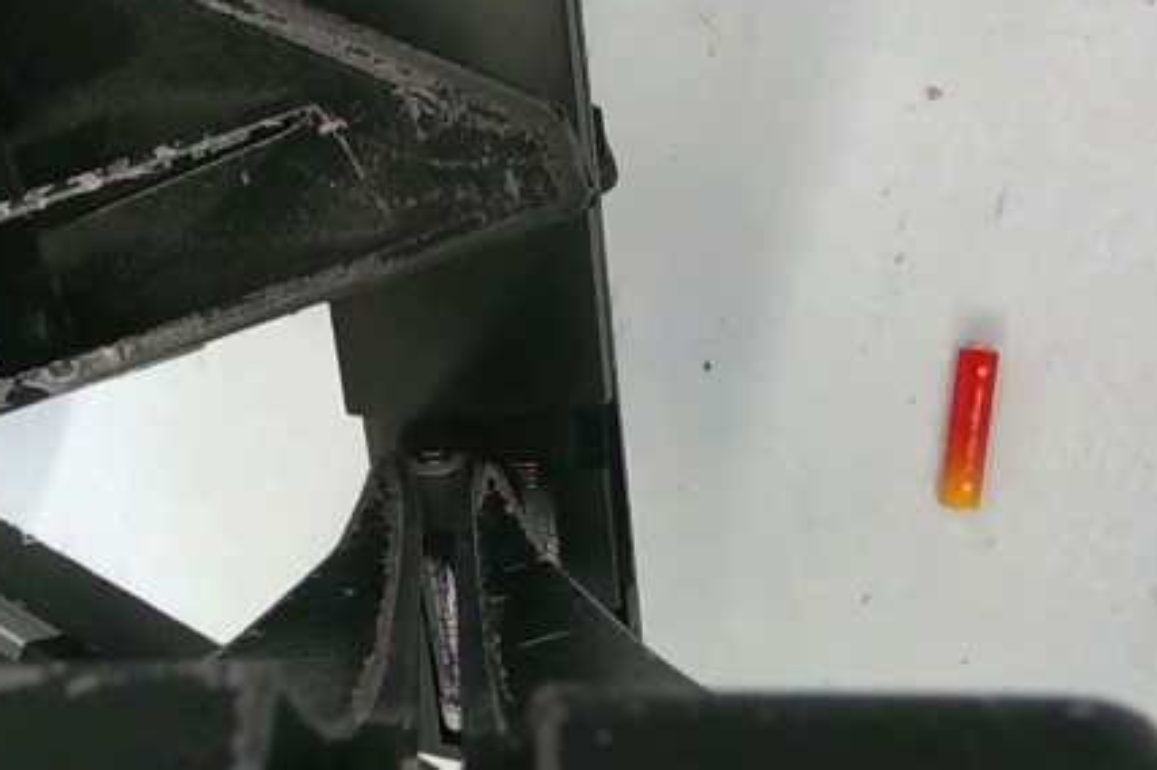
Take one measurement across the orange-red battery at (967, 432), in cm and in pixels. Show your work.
Real size ≈ 4.4 cm
Endpoints: (958, 508), (978, 347)
Size in the image = √((978 - 958)² + (508 - 347)²) = 162 px
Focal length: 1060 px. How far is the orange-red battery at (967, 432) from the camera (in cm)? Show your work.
Depth = focal length × real size / size in the image = 1060 × 4.4 / 162 = 28.8 cm
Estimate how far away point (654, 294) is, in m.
0.33
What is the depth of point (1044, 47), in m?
0.29
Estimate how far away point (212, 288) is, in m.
0.15
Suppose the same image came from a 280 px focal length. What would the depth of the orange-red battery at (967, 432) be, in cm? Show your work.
Depth = focal length × real size / size in the image = 280 × 4.4 / 162 = 7.6 cm
